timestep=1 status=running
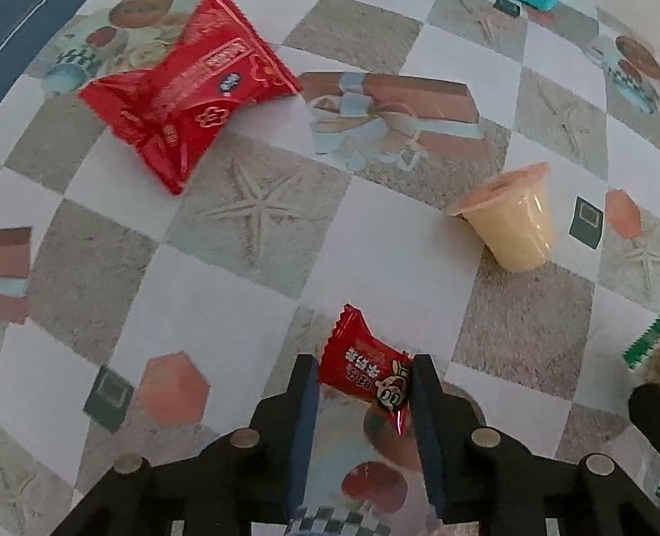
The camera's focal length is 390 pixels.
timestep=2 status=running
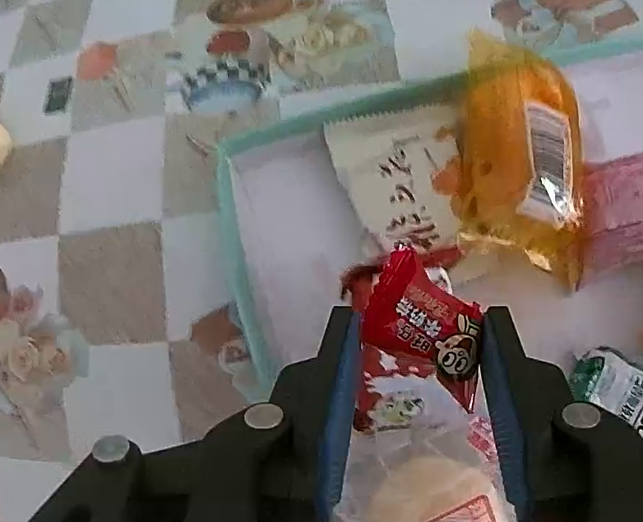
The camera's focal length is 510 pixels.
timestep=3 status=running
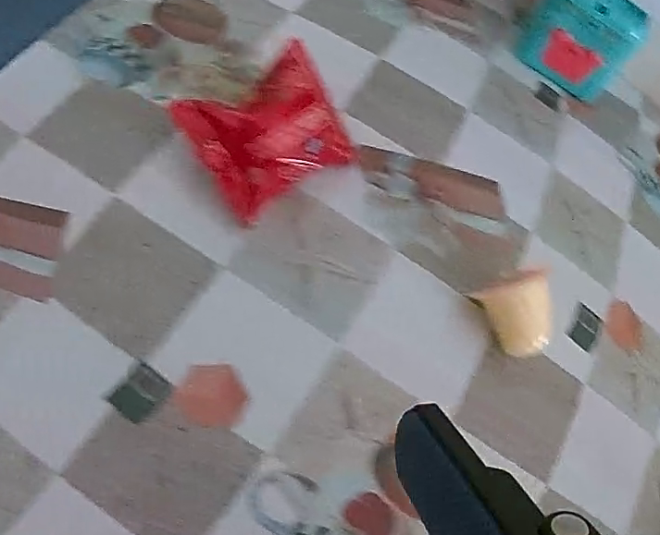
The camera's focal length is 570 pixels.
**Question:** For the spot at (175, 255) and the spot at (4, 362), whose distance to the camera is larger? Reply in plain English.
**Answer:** Of the two, the spot at (175, 255) and the spot at (4, 362), the farther is the spot at (175, 255).

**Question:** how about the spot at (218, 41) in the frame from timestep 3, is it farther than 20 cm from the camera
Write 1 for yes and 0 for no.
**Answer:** 1

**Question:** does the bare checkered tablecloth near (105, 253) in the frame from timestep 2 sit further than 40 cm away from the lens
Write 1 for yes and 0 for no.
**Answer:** 0

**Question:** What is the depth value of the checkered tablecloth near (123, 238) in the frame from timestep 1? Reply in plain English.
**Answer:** The camera is separated from the checkered tablecloth near (123, 238) in the frame from timestep 1 by 15.4 cm.

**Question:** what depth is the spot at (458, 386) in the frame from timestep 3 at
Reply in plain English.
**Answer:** The spot at (458, 386) in the frame from timestep 3 appears at a camera distance of 26.9 cm.

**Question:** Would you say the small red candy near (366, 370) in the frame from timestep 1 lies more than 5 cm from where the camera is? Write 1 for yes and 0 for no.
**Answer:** 1

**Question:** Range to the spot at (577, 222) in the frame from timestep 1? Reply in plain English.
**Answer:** The range from the camera to the spot at (577, 222) in the frame from timestep 1 is 16.6 cm.

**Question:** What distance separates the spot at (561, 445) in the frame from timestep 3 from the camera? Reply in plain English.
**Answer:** From the look of it, the spot at (561, 445) in the frame from timestep 3 is 27.0 cm from the camera.

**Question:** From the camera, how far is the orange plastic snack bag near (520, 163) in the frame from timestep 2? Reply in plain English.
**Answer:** The orange plastic snack bag near (520, 163) in the frame from timestep 2 has a depth from the camera of 18.0 cm.

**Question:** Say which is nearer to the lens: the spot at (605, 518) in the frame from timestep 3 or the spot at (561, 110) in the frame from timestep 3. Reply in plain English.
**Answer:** In the comparison between the spot at (605, 518) in the frame from timestep 3 and the spot at (561, 110) in the frame from timestep 3, the closer to the camera is the spot at (605, 518) in the frame from timestep 3.

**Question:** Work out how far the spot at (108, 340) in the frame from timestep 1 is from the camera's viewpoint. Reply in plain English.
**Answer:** Measured from the camera, the spot at (108, 340) in the frame from timestep 1 is 14.3 cm away.

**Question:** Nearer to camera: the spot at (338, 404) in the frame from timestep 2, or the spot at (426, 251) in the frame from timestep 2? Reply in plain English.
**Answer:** From the camera's viewpoint, the closer of the spot at (338, 404) in the frame from timestep 2 and the spot at (426, 251) in the frame from timestep 2 is the spot at (338, 404) in the frame from timestep 2.

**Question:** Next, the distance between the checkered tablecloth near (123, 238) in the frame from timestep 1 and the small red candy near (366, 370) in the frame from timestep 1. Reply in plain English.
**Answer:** In the real scene, the checkered tablecloth near (123, 238) in the frame from timestep 1 and the small red candy near (366, 370) in the frame from timestep 1 are separated by 11.9 cm, point to point.

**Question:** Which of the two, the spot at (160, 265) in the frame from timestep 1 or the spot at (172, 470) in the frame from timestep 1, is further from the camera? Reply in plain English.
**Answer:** Comparing how far the spot at (160, 265) in the frame from timestep 1 and the spot at (172, 470) in the frame from timestep 1 are from the camera, the farther is the spot at (160, 265) in the frame from timestep 1.

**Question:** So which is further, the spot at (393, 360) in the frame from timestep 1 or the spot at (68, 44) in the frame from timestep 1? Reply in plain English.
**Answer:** From the camera's viewpoint, the farther of the spot at (393, 360) in the frame from timestep 1 and the spot at (68, 44) in the frame from timestep 1 is the spot at (68, 44) in the frame from timestep 1.

